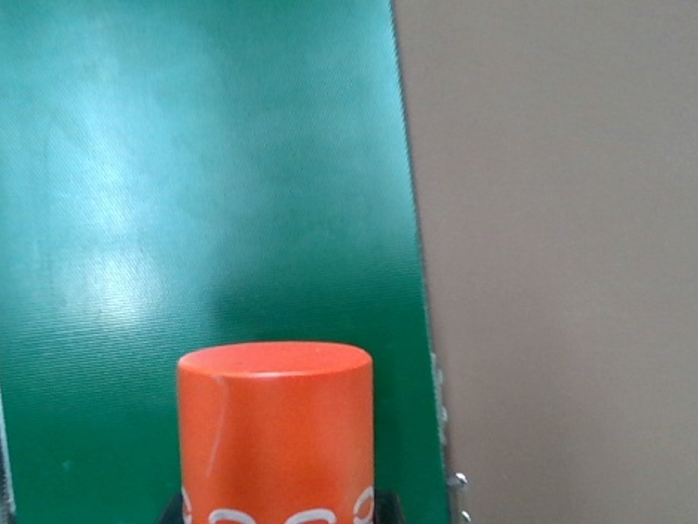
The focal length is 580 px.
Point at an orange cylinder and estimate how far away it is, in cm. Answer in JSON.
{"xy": [275, 416], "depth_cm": 11.6}
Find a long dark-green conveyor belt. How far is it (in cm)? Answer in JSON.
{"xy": [183, 106], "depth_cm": 19.7}
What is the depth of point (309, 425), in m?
0.117
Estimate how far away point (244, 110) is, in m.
0.198
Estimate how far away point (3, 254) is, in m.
0.193
